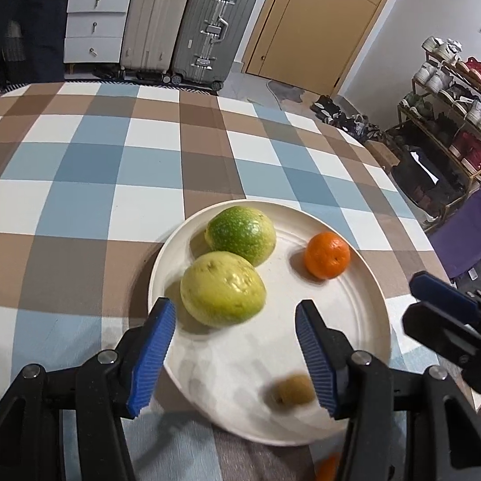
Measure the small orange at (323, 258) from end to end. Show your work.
Physical span ≈ 4.0 cm
Endpoints: (310, 272), (343, 239)
Span in pixels = sqrt((343 - 310)^2 + (272 - 239)^2) = 47 px
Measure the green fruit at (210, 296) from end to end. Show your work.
Physical span ≈ 4.8 cm
Endpoints: (187, 311), (254, 269)
Span in pixels = sqrt((254 - 187)^2 + (311 - 269)^2) = 79 px
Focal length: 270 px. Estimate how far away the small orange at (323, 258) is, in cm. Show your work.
Depth = focal length * physical span / span in pixels = 270 * 4.0 / 47 = 23.0 cm
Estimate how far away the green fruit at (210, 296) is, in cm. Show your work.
Depth = focal length * physical span / span in pixels = 270 * 4.8 / 79 = 16.4 cm
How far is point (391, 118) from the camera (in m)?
1.689
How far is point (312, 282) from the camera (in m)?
0.233
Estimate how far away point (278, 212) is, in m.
0.248
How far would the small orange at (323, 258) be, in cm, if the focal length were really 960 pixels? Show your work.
Depth = focal length * physical span / span in pixels = 960 * 4.0 / 47 = 81.7 cm
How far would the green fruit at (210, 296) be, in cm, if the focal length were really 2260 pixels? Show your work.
Depth = focal length * physical span / span in pixels = 2260 * 4.8 / 79 = 137.3 cm
